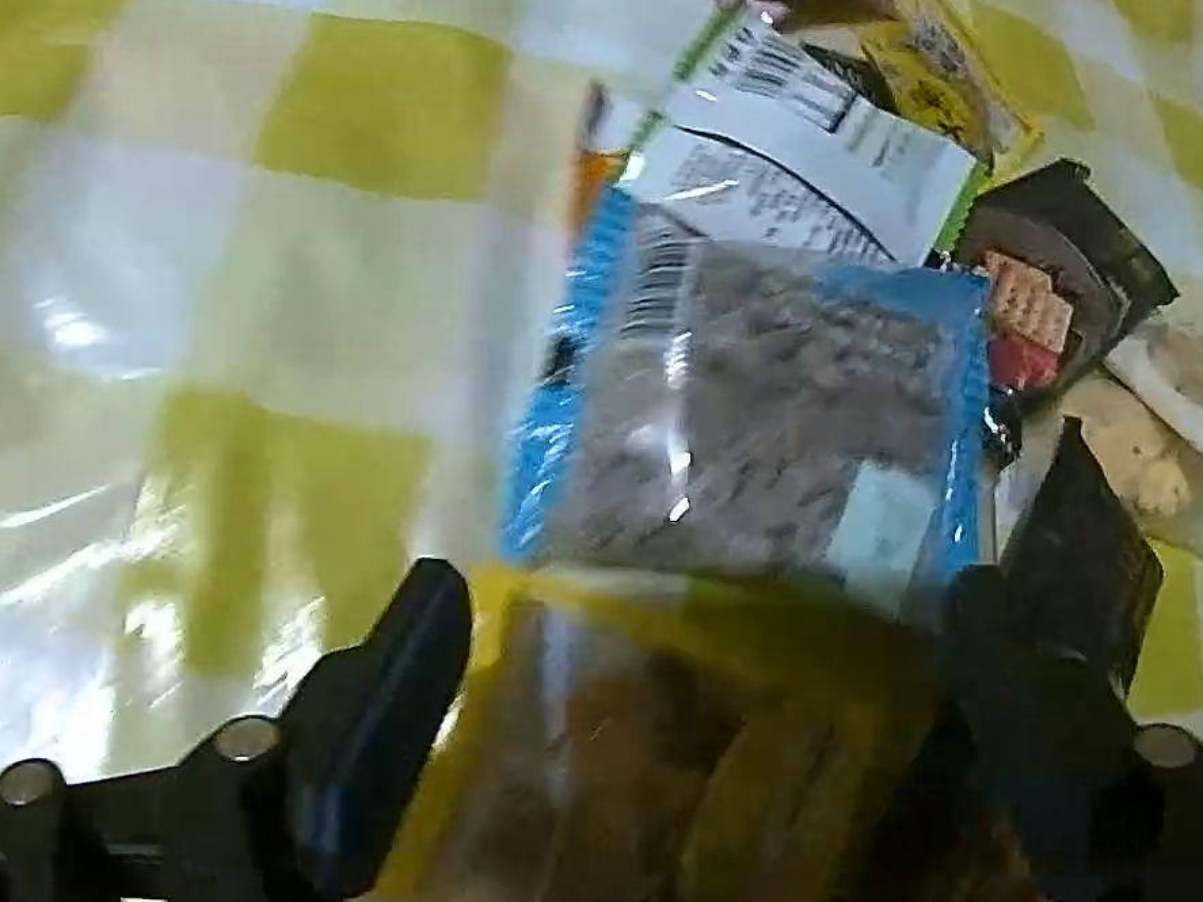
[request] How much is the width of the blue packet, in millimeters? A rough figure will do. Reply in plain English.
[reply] The real width of the blue packet is roughly 67 mm.
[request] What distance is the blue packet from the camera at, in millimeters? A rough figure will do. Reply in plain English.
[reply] The z-distance from the camera to the blue packet is 158 mm.
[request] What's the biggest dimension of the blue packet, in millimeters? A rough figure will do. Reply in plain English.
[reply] In real life, the blue packet is about 94 mm long.
